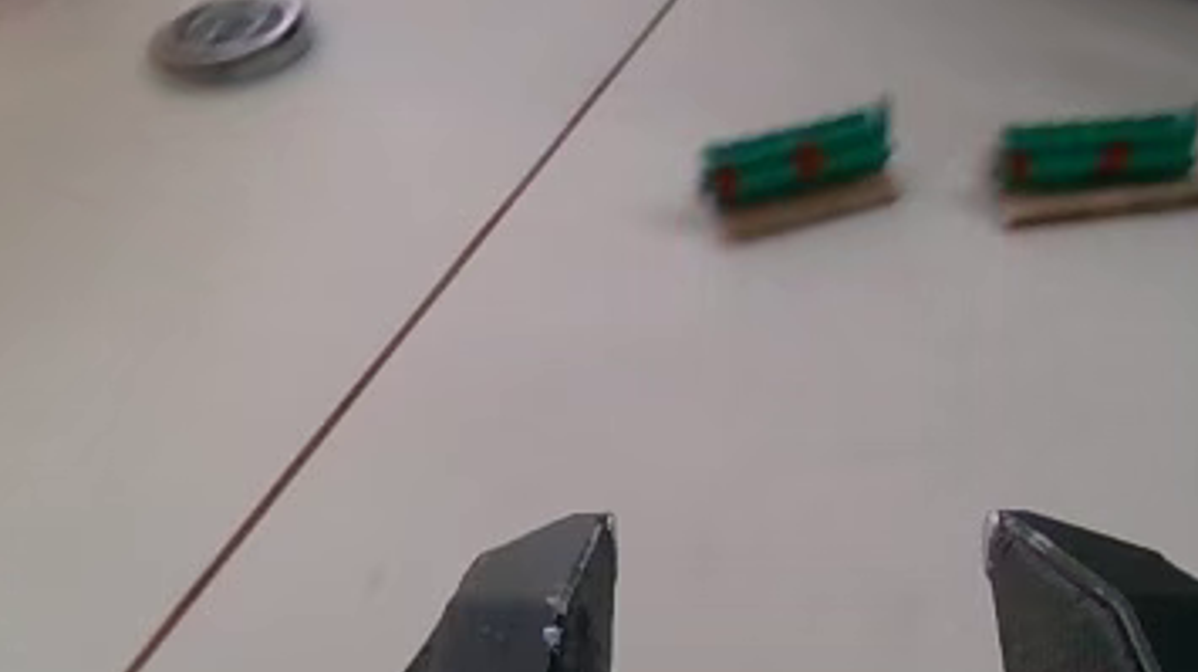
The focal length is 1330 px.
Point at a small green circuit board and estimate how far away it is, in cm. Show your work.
Location: (1061, 157)
Edge pixels: (992, 164), (1197, 144)
Span in pixels = √((1197 - 992)² + (164 - 144)²) = 206 px
True span ≈ 4.8 cm
Distance from the camera = focal length · true span / span in pixels = 1330 · 4.8 / 206 = 31.0 cm
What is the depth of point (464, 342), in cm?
30.4
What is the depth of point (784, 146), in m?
0.31
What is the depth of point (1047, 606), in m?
0.09
